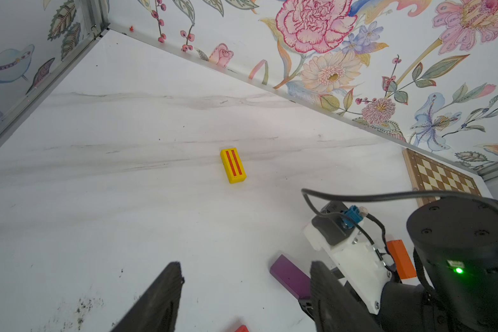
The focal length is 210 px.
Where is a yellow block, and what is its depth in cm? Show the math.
Location: (233, 165)
Edges: (227, 149), (239, 181)
Span in the image = √((239 − 227)² + (181 − 149)²) = 34 px
Real span ≈ 5.8 cm
Depth = focal length × real span / span in the image = 210 × 5.8 / 34 = 35.8 cm
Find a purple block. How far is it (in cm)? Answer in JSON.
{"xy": [286, 273], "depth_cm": 31.0}
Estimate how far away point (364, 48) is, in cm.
48.1
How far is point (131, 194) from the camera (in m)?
0.303
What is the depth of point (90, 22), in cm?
46.2
